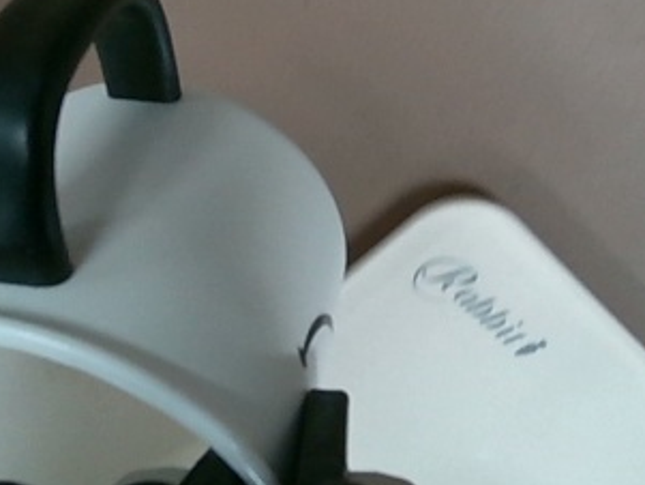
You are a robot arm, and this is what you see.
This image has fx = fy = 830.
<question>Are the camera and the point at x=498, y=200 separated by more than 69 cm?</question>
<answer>No.</answer>
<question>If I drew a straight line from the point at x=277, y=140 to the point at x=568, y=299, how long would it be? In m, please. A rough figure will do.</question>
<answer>0.29 m.</answer>
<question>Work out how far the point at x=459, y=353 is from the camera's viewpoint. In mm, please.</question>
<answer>439 mm.</answer>
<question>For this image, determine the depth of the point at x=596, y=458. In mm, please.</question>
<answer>487 mm.</answer>
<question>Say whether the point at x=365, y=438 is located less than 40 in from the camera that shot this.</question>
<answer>Yes.</answer>
